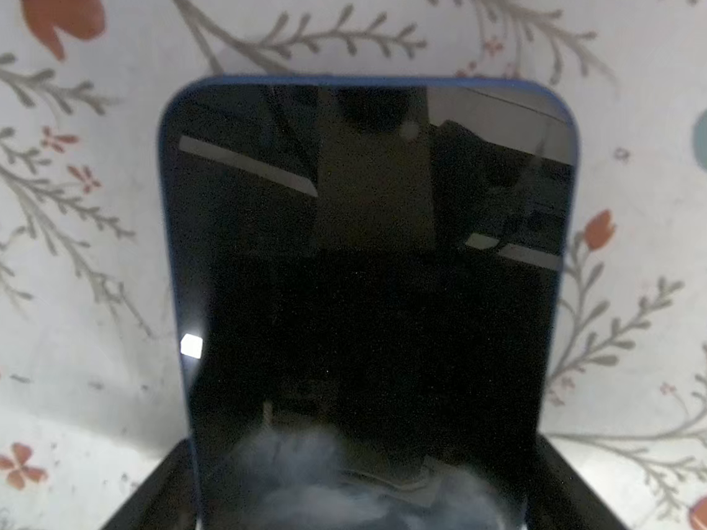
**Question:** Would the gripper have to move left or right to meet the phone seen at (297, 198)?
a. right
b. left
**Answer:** b

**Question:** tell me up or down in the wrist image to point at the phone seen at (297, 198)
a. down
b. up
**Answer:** b

